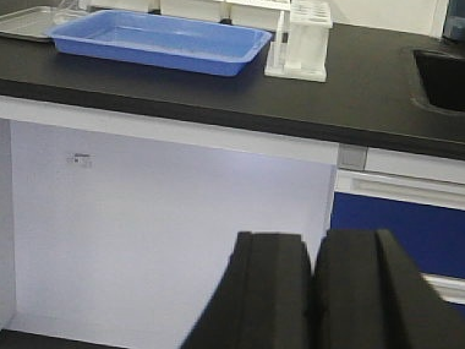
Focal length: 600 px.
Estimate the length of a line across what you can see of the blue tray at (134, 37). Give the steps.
True span ~ 33.1 cm
Opposite edges: (55, 26), (256, 54)
Span in the image = sqrt((256 - 55)**2 + (54 - 26)**2) = 203 px
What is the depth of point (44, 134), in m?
1.25
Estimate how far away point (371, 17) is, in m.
1.49
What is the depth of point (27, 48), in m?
0.96
